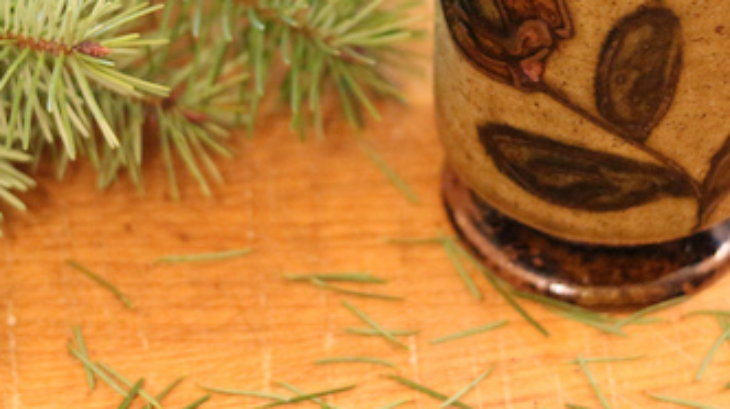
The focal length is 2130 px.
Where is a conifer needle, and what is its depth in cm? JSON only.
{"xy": [203, 256], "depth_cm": 48.1}
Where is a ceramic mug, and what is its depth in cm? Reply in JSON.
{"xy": [669, 29], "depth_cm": 41.3}
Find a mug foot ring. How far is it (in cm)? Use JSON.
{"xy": [594, 260], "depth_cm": 47.4}
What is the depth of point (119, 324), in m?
0.47
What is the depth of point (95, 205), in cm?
49.2
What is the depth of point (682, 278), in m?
0.47
